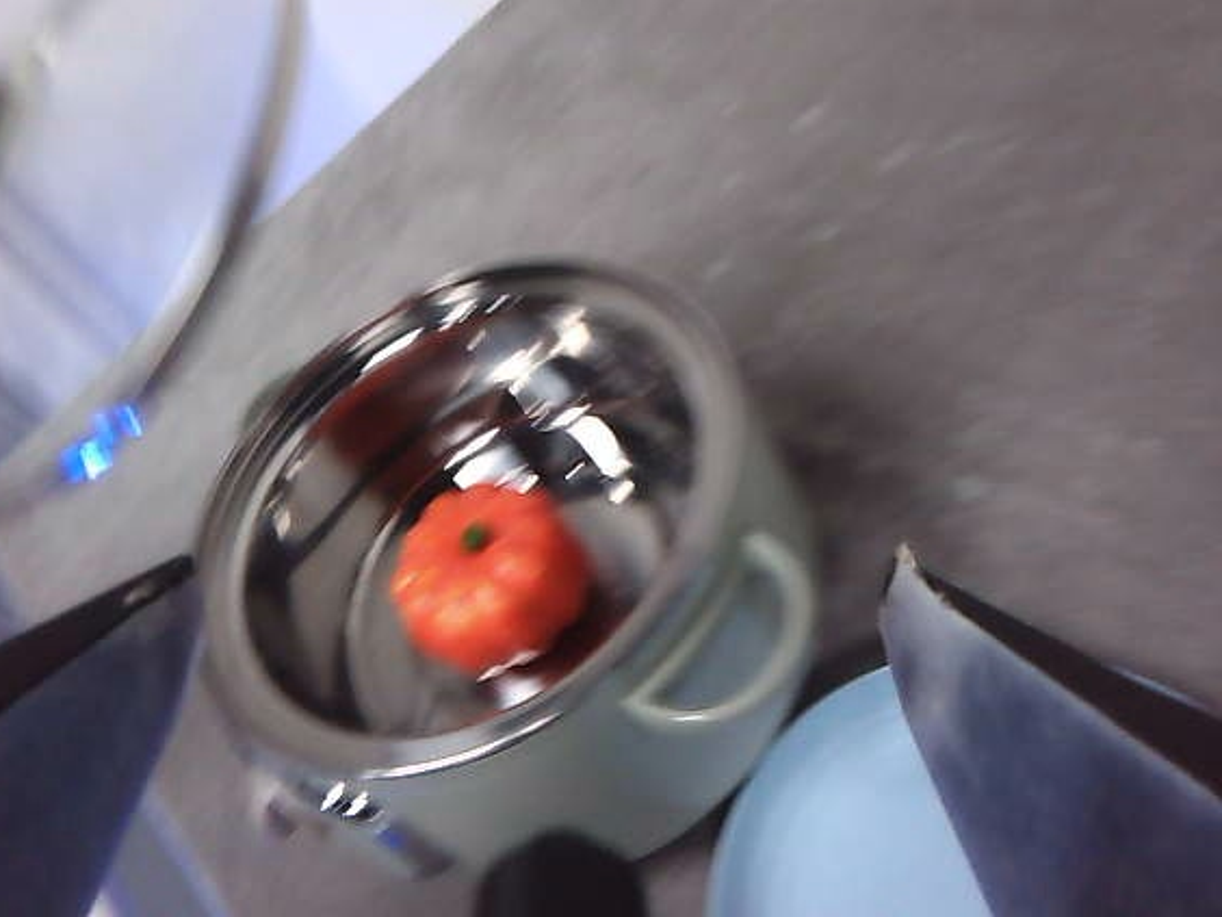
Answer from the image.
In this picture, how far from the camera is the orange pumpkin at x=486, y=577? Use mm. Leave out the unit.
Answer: 382
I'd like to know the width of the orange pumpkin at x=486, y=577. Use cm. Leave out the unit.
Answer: 7.7
